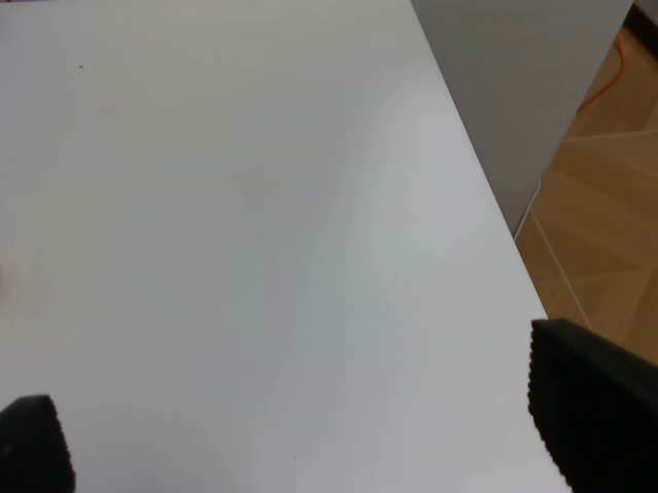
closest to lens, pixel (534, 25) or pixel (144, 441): pixel (144, 441)
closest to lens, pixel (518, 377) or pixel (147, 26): pixel (518, 377)
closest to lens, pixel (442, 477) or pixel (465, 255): pixel (442, 477)
